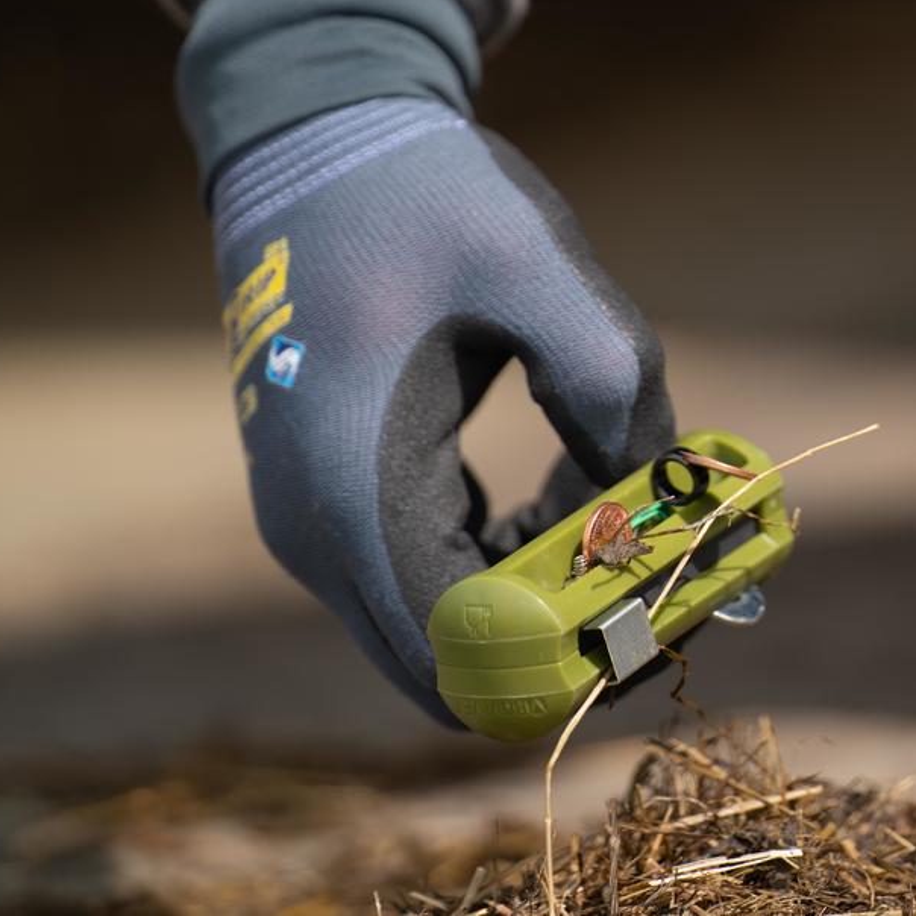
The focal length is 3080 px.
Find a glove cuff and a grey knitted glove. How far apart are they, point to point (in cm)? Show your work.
Glove cuff: pixel (316, 38), depth ≈ 82.8 cm
Grey knitted glove: pixel (388, 281), depth ≈ 80.3 cm
Difference in the image plane ≈ 6.9 cm
Depth difference = 82.8 − 80.3 = 2.5 cm
Total distance = √(difference in the image plane² + depth difference²) = √(6.9² + 2.5²) = 7.3 cm
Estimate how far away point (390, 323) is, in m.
0.801
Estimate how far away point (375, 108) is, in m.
0.826
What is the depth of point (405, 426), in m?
0.795
